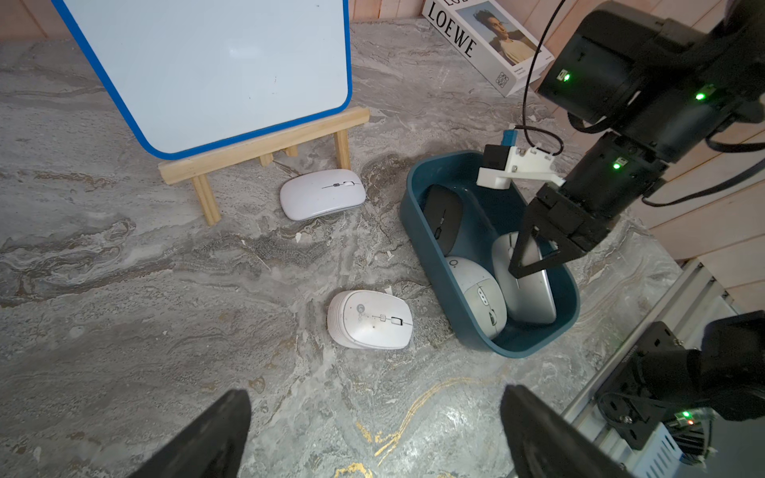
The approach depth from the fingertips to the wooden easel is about 18.2 centimeters.
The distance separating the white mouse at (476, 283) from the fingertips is 25.8 centimeters.
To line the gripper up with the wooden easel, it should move 16.5 centimeters left and 3.5 centimeters up.
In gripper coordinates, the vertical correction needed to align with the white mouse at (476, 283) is 9.8 centimeters down.
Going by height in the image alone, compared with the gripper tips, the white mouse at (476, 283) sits higher.
